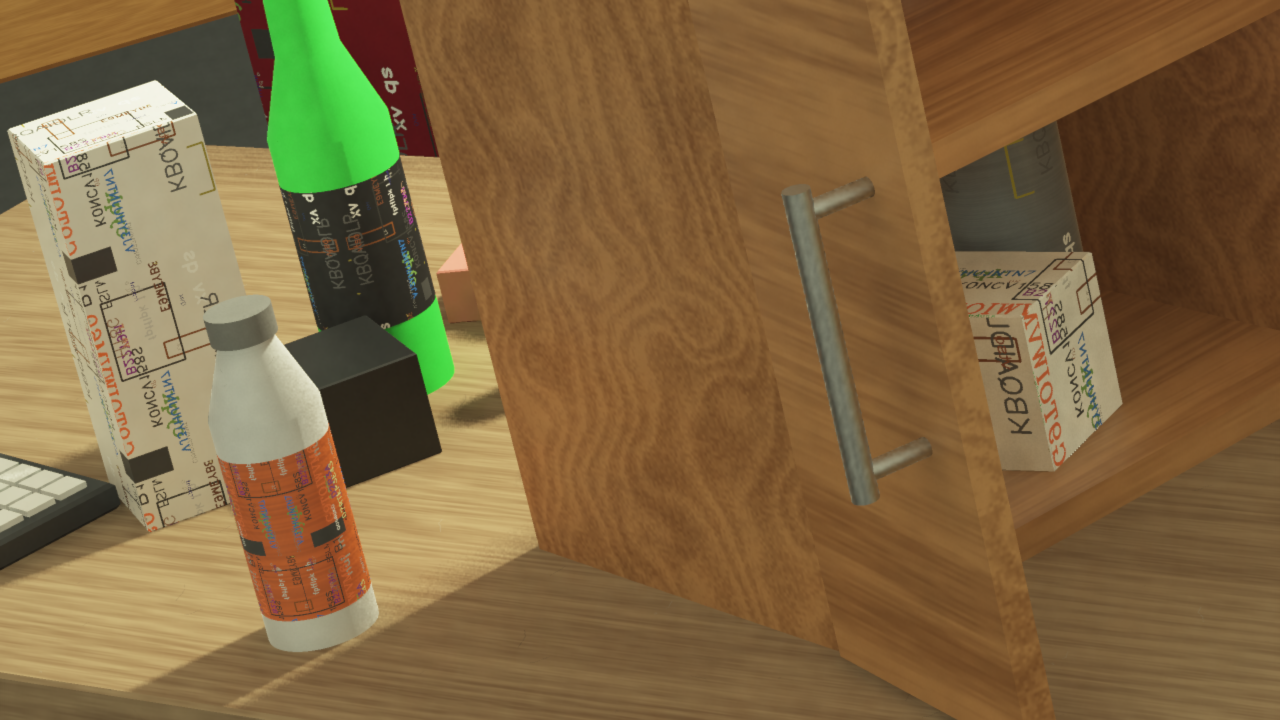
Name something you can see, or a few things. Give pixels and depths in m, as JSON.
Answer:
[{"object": "box", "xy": [369, 397], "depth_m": 2.286}]

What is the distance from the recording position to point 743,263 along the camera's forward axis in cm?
195.1

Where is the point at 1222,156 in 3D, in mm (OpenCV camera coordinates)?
(258, -90, 2161)

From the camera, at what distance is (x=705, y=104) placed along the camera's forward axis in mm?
1927

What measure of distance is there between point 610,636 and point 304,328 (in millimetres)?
479

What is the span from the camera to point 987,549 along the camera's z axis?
1844mm

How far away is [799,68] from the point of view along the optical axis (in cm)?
183.2

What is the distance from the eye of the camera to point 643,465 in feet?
6.813

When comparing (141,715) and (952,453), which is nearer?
(952,453)

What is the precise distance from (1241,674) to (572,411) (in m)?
0.344

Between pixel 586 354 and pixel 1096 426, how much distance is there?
227mm

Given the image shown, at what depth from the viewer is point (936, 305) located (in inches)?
71.19

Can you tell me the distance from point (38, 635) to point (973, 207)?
46.6 centimetres

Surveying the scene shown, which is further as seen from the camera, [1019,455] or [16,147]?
[16,147]

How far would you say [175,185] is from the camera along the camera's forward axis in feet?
7.399

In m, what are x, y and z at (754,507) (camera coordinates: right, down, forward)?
(0.047, 0.061, 2.019)

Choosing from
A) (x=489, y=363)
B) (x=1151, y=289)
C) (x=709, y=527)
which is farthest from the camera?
(x=489, y=363)

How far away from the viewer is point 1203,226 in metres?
2.192
